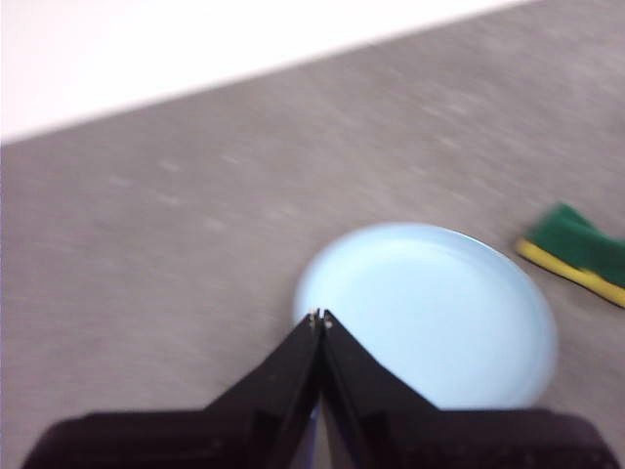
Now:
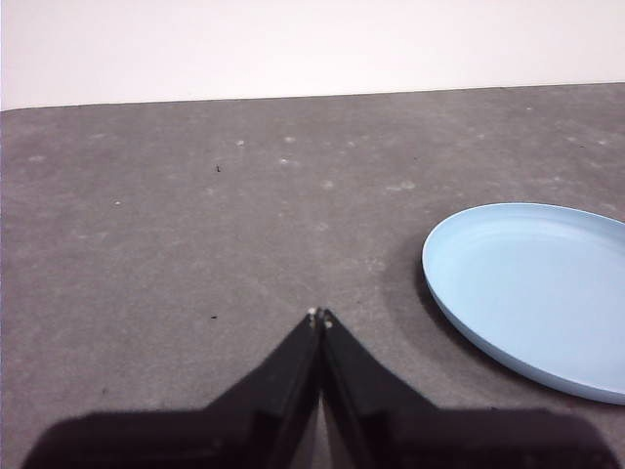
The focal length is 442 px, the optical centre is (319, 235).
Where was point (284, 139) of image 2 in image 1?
[163, 165]
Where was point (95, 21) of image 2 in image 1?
out of view
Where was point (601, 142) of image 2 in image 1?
[459, 109]
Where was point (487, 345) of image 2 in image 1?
hidden
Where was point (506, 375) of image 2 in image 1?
hidden
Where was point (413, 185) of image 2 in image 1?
[290, 204]
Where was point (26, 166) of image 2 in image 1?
out of view
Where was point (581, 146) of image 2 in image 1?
[440, 119]
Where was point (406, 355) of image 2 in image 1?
hidden
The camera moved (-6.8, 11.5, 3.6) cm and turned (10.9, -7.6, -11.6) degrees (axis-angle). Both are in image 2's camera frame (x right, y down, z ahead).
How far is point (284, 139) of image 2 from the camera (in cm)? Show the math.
Same point in image 1: (163, 165)
Lens distortion: small
With the camera's turn undone = (163, 165) rotated by (-10.9, 7.6, 11.6) degrees = (236, 228)
Shift in y = 228 - 139 = 89 px
Pixels from centre = 228 - 235 = -7 px
Depth = (focal length * move down - pixels from centre * move ahead) / shift = (442 * 11.5 - (-7) * 3.6) / 89 = (5083 - (-25.2)) / 89 = 5108.2 / 89 = 57.4 cm
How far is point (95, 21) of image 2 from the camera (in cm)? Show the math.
Same point in image 1: out of view, so can't triangulate
Depth by eye ≈ 63.1 cm
